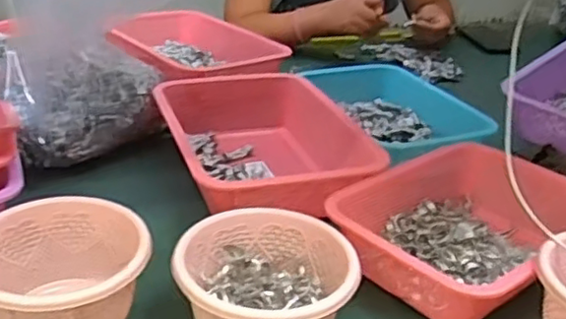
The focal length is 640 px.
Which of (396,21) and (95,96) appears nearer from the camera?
(95,96)

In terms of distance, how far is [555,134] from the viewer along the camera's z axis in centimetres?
87.3

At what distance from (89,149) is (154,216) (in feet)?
0.410

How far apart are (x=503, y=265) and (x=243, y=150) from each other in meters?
0.372

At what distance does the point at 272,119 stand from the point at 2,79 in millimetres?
384

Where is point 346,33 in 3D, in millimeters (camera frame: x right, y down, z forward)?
(119, -235, 1205)

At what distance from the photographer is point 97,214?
1.919 feet

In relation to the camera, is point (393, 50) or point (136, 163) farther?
point (393, 50)

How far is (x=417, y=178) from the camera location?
74.2 centimetres

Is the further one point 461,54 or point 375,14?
point 461,54

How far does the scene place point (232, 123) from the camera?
3.107ft

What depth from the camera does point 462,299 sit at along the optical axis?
22.76 inches

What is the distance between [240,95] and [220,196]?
288 mm

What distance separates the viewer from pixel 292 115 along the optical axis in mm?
958

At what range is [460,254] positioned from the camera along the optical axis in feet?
2.134

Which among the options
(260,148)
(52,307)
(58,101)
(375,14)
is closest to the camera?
(52,307)

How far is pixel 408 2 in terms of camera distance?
60.20 inches

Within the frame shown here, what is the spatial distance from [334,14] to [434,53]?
0.207 metres

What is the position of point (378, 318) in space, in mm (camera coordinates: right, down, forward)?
(87, 145, 592)

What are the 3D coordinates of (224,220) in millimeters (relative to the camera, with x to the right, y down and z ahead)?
(-54, 56, 589)

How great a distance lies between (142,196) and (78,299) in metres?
0.343

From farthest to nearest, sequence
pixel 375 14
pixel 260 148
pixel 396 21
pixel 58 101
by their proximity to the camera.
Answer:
pixel 396 21, pixel 375 14, pixel 260 148, pixel 58 101

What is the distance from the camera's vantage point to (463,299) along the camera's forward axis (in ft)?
1.896
